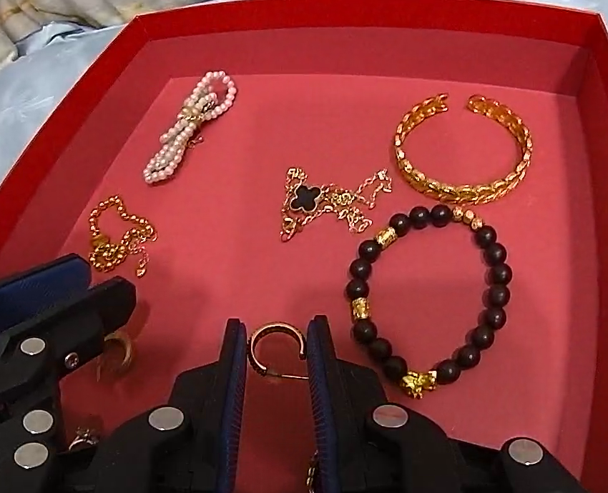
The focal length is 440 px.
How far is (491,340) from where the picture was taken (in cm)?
13.1

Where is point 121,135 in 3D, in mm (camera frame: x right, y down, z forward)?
(-100, -61, 224)

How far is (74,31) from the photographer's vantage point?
0.385 metres

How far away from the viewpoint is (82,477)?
2.61 inches

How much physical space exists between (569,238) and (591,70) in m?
0.075

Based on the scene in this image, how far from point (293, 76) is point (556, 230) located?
0.498 feet

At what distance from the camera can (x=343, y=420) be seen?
0.272 feet

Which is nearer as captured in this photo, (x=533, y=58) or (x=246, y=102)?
(x=533, y=58)

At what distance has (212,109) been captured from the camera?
21.6 cm

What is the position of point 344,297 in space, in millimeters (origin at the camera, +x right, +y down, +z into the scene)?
(14, 18, 155)

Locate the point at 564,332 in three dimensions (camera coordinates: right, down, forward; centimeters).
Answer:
(8.8, 3.0, 12.9)

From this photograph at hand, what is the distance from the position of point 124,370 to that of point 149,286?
3.7 centimetres

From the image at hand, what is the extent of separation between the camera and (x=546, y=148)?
0.545 feet

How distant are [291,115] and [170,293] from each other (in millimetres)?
102

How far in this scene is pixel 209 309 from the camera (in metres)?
0.164

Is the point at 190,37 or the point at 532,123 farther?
the point at 190,37

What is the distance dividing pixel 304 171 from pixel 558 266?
11.1 centimetres

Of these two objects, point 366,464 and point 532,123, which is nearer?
point 366,464

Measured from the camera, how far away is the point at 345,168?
184 millimetres

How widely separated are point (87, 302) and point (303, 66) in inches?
6.36

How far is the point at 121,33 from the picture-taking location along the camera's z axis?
0.207 meters

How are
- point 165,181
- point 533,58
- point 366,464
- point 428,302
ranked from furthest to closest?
point 165,181, point 533,58, point 428,302, point 366,464

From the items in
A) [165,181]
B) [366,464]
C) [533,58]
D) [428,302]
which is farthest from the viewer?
[165,181]
